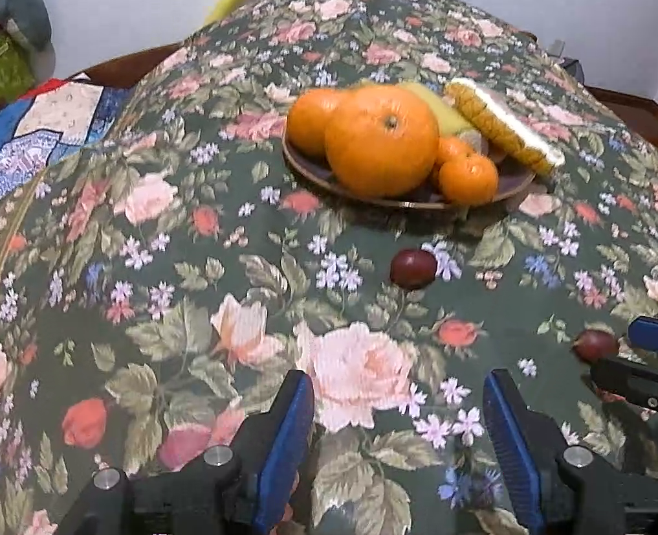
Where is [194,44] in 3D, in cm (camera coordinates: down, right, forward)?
(-35.5, -23.2, 54.6)

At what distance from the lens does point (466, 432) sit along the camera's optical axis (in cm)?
15.0

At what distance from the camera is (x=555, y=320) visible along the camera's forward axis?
18.9 cm

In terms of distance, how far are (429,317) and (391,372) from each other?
0.04 metres

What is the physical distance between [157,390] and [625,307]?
0.851 feet

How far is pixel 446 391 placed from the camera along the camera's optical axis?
0.17 metres

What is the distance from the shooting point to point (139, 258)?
0.688ft

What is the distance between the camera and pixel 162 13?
1.15 m

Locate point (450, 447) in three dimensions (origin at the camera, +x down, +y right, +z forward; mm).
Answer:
(75, 48, 146)

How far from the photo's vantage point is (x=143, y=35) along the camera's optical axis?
47.08 inches

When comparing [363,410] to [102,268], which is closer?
[363,410]

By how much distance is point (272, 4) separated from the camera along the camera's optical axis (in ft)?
1.75

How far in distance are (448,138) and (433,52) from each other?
299 mm

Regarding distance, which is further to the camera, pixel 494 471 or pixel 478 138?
pixel 478 138

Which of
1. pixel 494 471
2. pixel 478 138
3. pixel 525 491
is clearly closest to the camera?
pixel 525 491

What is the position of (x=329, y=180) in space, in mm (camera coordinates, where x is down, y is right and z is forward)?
(-53, -1, 242)

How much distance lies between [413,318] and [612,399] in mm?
113

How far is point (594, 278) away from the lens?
20.6 cm

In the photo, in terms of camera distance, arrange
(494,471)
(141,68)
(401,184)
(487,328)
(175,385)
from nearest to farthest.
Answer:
(494,471), (175,385), (487,328), (401,184), (141,68)

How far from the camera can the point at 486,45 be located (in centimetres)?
49.0

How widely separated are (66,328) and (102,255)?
0.157ft

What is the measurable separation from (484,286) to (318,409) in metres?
0.12

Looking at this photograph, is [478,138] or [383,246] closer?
[383,246]
